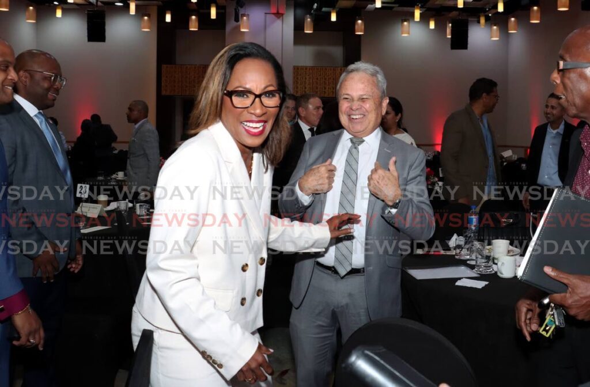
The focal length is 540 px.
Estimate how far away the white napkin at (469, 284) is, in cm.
272.9
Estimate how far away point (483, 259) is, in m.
3.08
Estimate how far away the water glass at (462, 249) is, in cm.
334.2
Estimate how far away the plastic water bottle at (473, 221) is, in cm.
341.8
